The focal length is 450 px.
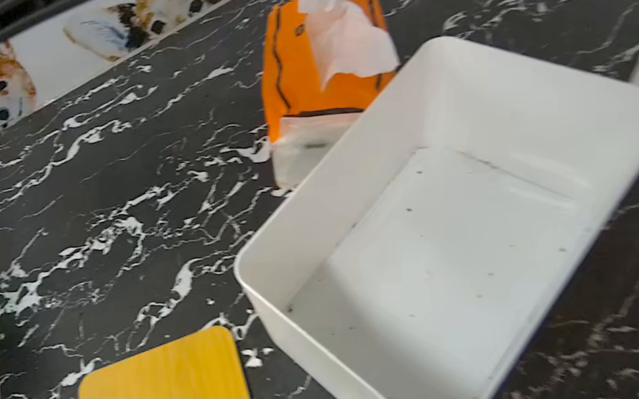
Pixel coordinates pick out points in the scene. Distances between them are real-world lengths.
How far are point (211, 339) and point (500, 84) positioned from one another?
0.27 meters

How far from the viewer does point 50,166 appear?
0.44 meters

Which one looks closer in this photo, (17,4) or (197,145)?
(17,4)

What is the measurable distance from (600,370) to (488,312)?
0.06 metres

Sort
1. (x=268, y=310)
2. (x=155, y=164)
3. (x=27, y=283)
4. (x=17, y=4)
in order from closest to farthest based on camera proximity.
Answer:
(x=17, y=4)
(x=268, y=310)
(x=27, y=283)
(x=155, y=164)

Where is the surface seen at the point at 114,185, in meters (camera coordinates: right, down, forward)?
(-0.205, -0.013, 0.421)

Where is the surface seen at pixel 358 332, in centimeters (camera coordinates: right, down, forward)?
(2.2, 8.5, 32.8)

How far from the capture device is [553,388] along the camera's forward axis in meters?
0.31

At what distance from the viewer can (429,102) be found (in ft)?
1.29

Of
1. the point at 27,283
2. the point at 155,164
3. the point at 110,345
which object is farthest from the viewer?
the point at 155,164

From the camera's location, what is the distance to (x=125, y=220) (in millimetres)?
394

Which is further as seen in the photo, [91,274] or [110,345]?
[91,274]

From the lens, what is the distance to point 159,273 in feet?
1.19

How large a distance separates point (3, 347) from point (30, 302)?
0.04 m

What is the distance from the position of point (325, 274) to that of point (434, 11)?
29.8cm

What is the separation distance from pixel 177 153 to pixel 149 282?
0.13 metres

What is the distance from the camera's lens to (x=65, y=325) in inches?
13.42

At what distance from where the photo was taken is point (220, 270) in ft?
1.18

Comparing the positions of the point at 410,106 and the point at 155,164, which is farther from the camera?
the point at 155,164

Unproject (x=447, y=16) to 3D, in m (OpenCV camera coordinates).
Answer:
(0.117, -0.169, 0.502)

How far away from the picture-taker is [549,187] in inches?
15.11

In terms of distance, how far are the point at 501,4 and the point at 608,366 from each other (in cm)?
32.4

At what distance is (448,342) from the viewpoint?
1.059 ft
